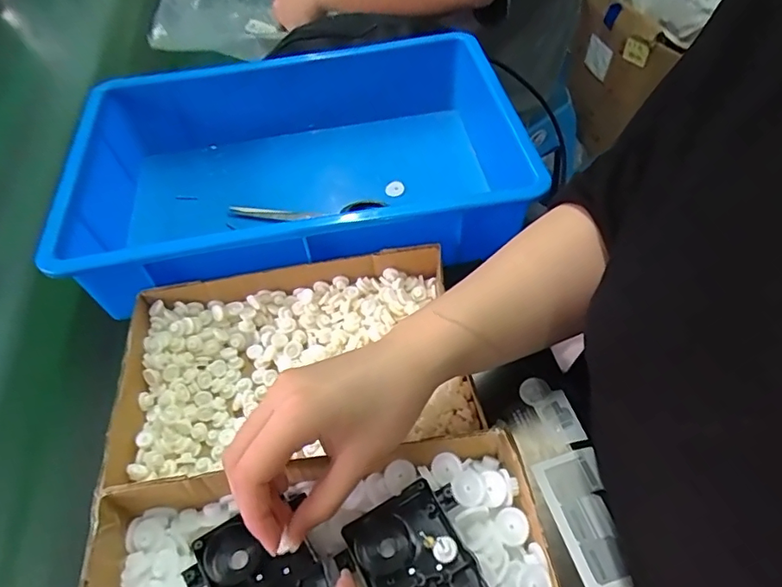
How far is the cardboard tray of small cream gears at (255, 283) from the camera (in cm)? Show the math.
Edges: (105, 449), (439, 246)
True size ~ 31.3 cm
Apparent size = sqrt((439 - 105)**2 + (449 - 246)**2) = 391 px
Focal length ~ 520 px
Distance = focal length * true size / apparent size = 520 * 31.3 / 391 = 41.6 cm
